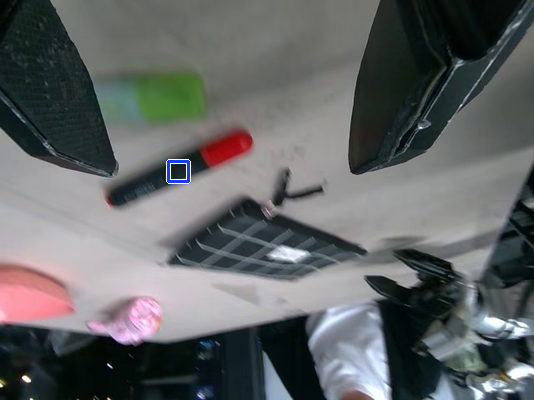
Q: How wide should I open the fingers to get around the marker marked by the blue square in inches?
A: 0.6in
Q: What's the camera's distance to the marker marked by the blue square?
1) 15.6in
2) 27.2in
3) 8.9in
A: 3
